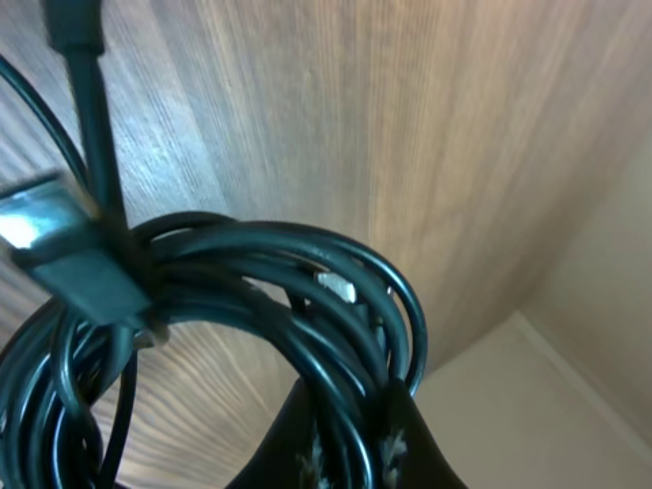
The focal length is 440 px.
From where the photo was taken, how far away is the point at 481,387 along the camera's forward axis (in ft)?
2.644

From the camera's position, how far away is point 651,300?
1.908 feet

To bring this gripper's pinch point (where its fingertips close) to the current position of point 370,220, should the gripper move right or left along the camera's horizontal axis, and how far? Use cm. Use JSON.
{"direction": "right", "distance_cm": 2.4}

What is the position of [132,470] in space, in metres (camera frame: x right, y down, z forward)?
(-0.157, 0.184, 0.364)

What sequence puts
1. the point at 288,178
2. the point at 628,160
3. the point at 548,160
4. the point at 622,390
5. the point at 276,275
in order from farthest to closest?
the point at 622,390, the point at 628,160, the point at 548,160, the point at 288,178, the point at 276,275

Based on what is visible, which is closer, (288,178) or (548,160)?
(288,178)

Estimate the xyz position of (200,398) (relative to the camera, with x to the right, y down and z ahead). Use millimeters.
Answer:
(-94, 116, 337)

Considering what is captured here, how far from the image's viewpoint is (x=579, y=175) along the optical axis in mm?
461

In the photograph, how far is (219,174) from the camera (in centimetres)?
18.9

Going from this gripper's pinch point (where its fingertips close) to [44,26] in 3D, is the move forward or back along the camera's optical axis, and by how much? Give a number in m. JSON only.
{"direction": "forward", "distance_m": 0.025}

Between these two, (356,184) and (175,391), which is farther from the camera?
(175,391)

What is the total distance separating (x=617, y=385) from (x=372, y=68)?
2.558 feet

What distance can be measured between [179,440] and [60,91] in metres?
0.322

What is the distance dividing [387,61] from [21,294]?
0.179 metres

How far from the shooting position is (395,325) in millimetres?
93

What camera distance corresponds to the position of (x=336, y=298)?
87mm

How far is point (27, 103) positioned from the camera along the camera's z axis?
12.5 centimetres

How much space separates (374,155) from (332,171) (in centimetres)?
2.7

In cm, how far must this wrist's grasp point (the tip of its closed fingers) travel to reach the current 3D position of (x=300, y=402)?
1.9

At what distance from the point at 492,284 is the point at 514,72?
38.3 centimetres

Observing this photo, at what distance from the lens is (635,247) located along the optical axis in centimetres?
56.6

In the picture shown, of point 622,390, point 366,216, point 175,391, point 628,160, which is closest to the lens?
point 366,216

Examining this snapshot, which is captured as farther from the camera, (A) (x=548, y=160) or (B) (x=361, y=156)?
(A) (x=548, y=160)

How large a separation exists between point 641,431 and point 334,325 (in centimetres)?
88.5

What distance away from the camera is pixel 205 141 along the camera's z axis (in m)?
0.174

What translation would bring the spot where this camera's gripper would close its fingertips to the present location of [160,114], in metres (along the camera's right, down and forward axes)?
(-0.062, -0.079, 0.061)

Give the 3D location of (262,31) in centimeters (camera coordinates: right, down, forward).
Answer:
(-2.2, -7.4, 15.4)
